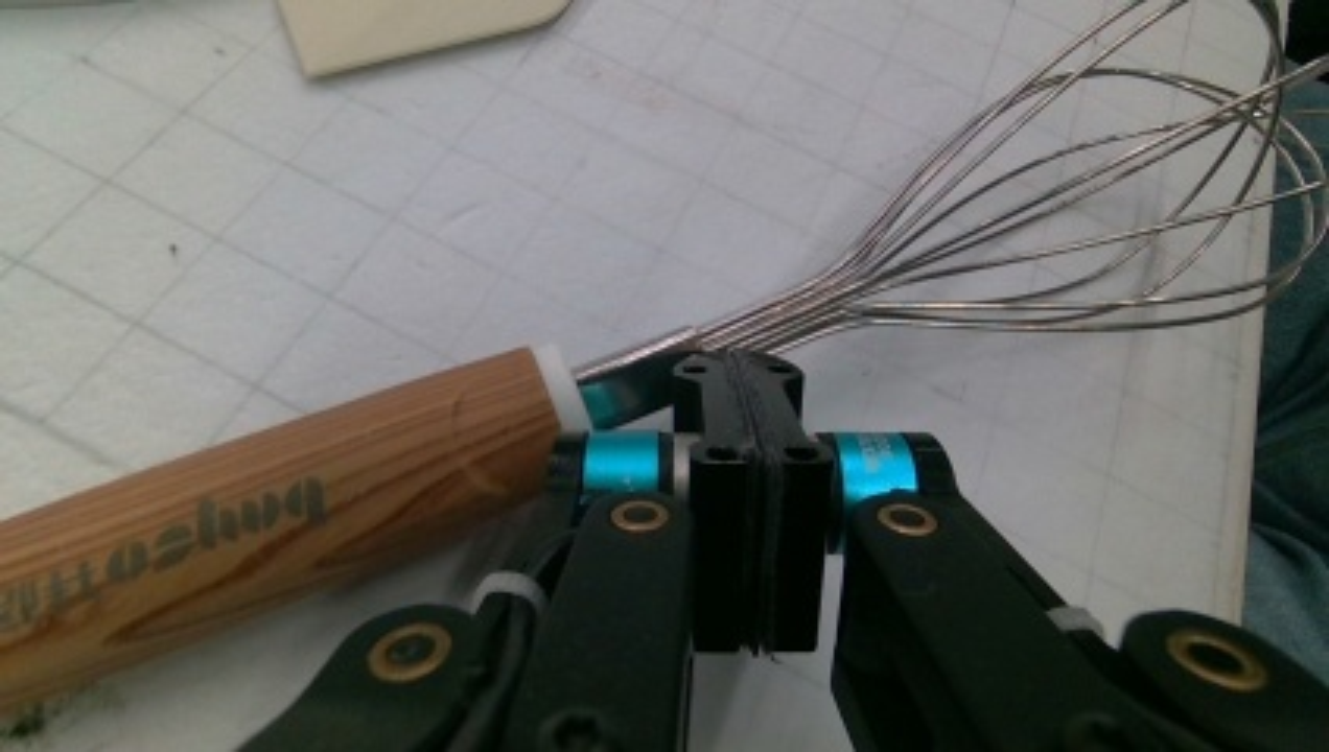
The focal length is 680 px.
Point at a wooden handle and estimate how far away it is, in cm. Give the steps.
Location: (177, 549)
Endpoints: (234, 444), (292, 596)
Apparent span = sqrt((292 - 234)^2 + (596 - 444)^2) = 163 px
Physical span: about 2.2 cm
Distance from the camera = focal length * physical span / apparent span = 680 * 2.2 / 163 = 9.2 cm
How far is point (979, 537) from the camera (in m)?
0.064
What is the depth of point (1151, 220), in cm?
15.5
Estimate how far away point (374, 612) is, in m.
0.100
